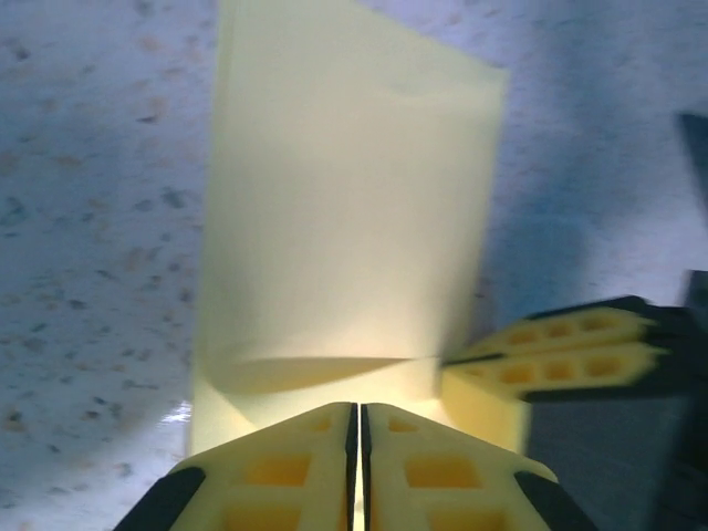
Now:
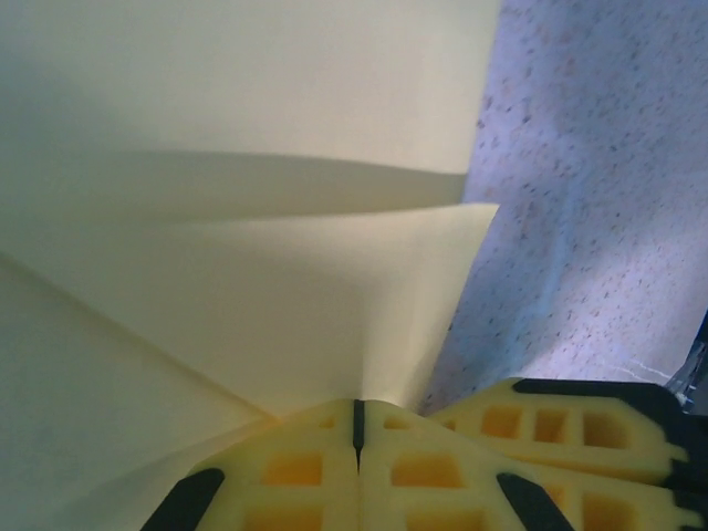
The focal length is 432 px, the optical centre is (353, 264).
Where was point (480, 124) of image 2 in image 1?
[479, 295]
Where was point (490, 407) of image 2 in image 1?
moved
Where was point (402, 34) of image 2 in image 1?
[425, 263]
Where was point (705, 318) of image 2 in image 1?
out of view
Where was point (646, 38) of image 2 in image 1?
[605, 208]
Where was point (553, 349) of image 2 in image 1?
hidden
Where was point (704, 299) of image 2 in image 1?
out of view
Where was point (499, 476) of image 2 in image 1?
on the gripper
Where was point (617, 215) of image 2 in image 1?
hidden
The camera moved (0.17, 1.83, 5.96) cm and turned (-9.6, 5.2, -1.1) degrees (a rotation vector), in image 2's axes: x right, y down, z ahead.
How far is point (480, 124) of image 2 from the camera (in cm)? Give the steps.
Match in image 1: (479, 295)
Lens distortion: small
Without the rotation = (479, 295) rotated by (9.6, -5.2, 1.1) degrees = (438, 225)
Shift in y = 225 − 124 = 101 px
Pixels from centre = 225 − 264 = -39 px
Depth = (focal length × move down − pixels from centre × move ahead) ÷ shift = (432 × 1.83 − (-39) × 5.96) ÷ 101 = (790.56 − (-232.44)) ÷ 101 = 1023 ÷ 101 = 10.1 cm
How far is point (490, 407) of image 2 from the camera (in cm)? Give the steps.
Match in image 1: it moved, so can't triangulate
Depth ≈ 11.6 cm
